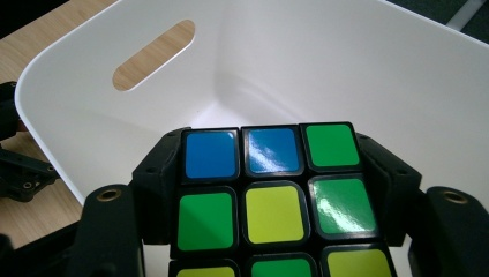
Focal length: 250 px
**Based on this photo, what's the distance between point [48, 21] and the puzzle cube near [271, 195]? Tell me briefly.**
Around 469 mm.

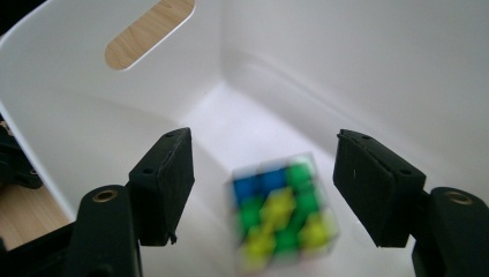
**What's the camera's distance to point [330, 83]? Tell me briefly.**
It's about 224 mm away.

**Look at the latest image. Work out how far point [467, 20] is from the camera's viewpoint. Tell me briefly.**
Point [467, 20] sits about 125 mm away.

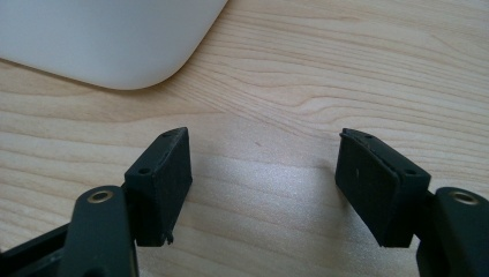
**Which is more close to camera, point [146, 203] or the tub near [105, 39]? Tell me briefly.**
I'd say point [146, 203].

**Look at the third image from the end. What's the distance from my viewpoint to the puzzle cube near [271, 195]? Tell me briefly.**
Estimated at 77 mm.

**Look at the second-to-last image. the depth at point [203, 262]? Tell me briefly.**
Around 208 mm.

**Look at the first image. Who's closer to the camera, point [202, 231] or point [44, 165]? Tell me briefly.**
Point [202, 231] is in front.

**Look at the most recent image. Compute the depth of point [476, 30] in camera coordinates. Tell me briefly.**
About 154 mm from the camera.

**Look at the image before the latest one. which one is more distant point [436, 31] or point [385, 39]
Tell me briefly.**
Point [385, 39], by depth.

